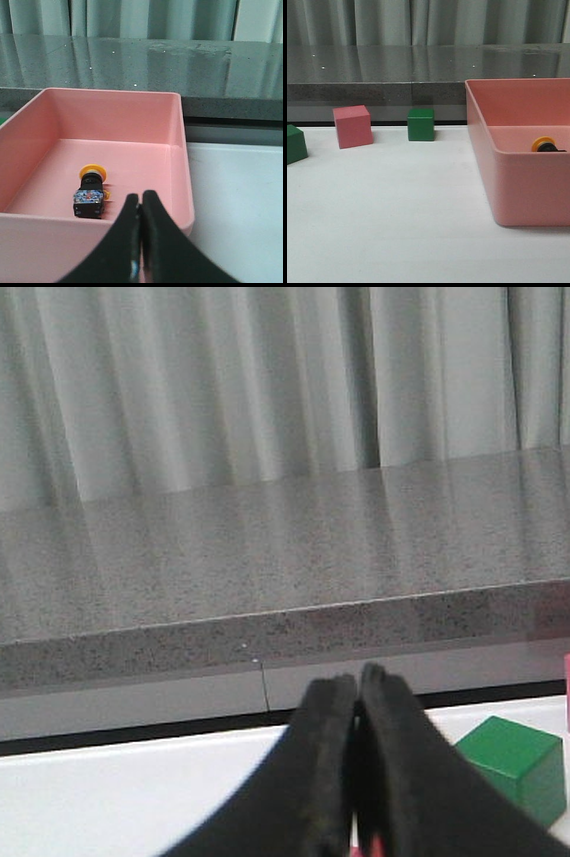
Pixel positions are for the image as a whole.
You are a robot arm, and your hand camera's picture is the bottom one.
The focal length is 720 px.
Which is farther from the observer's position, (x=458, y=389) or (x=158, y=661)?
(x=458, y=389)

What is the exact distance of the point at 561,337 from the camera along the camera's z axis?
1.005 m

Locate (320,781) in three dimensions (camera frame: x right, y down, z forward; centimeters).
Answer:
(0.4, 2.3, 8.0)

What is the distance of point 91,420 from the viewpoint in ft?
3.560

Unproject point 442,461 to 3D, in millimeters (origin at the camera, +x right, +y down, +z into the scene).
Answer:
(234, -165, 1050)

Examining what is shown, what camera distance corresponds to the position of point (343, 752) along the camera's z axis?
0.291ft

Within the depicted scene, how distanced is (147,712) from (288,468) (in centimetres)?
58.1

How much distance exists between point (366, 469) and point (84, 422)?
0.418m

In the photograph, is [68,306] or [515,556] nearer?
[515,556]

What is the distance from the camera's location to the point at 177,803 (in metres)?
0.492

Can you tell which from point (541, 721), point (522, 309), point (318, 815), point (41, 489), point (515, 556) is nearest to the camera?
point (318, 815)

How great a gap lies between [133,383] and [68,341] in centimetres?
10.1

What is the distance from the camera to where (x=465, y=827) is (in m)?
0.068

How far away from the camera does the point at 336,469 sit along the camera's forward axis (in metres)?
1.090

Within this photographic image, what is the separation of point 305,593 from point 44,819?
0.772ft

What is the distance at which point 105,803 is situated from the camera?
1.657 feet

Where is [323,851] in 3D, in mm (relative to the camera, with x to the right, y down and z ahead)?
(3, 25, 66)

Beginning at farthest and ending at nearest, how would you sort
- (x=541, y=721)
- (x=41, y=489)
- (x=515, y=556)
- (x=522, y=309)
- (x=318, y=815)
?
(x=41, y=489), (x=522, y=309), (x=515, y=556), (x=541, y=721), (x=318, y=815)

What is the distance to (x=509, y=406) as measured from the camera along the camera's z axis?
103.2cm

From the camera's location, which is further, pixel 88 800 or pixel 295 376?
pixel 295 376

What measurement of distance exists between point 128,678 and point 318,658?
0.478ft

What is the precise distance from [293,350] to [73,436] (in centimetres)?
34.2

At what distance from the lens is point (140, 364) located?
104.9 centimetres
